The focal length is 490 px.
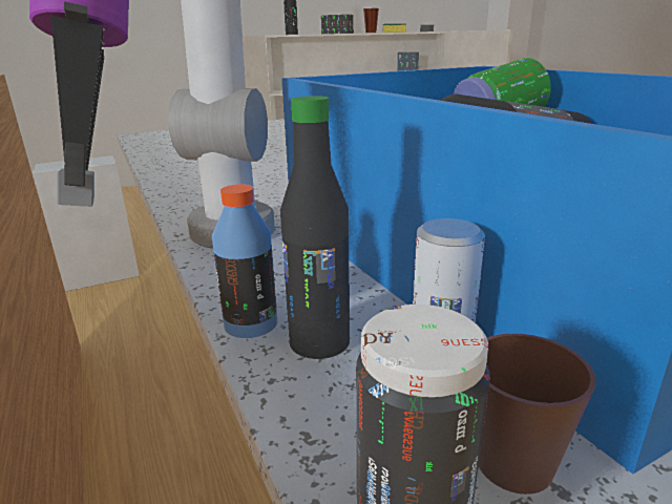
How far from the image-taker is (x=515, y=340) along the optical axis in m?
0.34

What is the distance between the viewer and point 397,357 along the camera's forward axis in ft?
0.74

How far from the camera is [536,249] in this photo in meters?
0.36

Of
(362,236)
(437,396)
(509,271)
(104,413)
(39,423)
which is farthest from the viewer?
(104,413)

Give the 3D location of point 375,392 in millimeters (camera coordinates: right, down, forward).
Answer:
(19, 67, 232)

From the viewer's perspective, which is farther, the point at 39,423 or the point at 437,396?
the point at 39,423

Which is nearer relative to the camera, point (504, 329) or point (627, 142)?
point (627, 142)

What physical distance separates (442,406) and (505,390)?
0.500 feet

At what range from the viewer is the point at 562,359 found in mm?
326

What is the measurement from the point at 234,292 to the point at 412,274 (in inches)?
7.39

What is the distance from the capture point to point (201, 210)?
74.8 cm

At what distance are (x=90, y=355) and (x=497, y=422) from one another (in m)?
1.75

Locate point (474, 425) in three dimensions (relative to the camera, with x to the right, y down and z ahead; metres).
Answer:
(0.066, 0.083, 0.233)

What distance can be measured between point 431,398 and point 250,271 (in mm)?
274

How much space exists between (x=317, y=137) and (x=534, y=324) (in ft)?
0.74

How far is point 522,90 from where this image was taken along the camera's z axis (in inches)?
27.61

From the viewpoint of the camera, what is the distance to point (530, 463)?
302mm

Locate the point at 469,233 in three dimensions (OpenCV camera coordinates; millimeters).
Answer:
(104, -14, 377)

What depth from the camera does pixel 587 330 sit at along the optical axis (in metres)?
0.34

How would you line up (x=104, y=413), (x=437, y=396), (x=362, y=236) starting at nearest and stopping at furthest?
(x=437, y=396) → (x=362, y=236) → (x=104, y=413)

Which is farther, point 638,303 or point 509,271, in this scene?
point 509,271

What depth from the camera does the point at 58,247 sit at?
2099 mm

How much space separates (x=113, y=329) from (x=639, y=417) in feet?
6.25
